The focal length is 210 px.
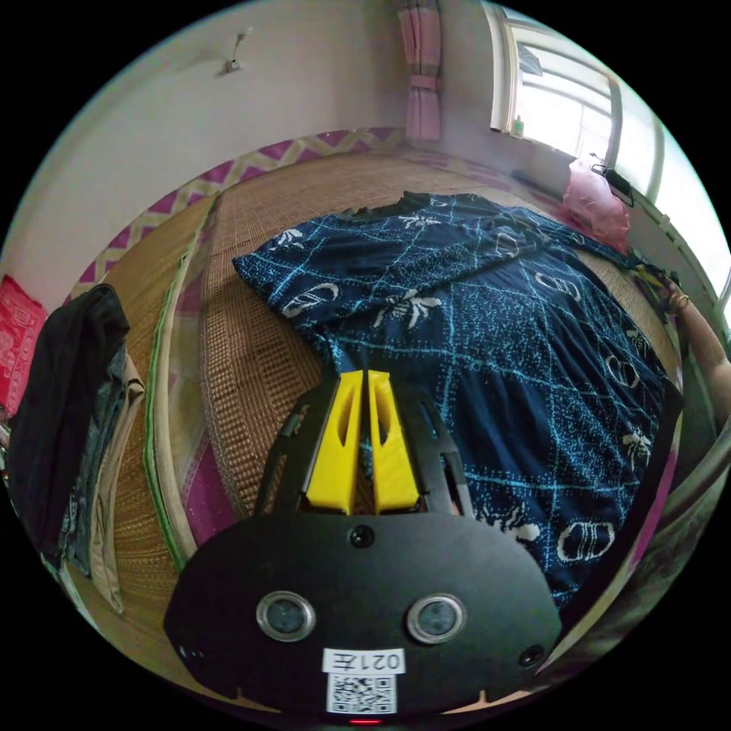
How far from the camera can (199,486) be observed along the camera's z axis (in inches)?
6.14

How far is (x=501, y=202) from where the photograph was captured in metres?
0.44

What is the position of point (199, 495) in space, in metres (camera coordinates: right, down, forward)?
(-0.173, 0.123, 0.152)

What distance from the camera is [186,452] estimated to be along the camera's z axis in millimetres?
171

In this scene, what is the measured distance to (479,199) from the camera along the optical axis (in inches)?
16.44

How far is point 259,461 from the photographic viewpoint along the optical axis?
16.2 cm

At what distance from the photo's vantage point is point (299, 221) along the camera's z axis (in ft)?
1.22

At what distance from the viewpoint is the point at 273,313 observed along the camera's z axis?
0.778ft

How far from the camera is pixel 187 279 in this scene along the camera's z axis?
326 mm

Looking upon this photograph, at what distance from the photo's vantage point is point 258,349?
0.697 ft
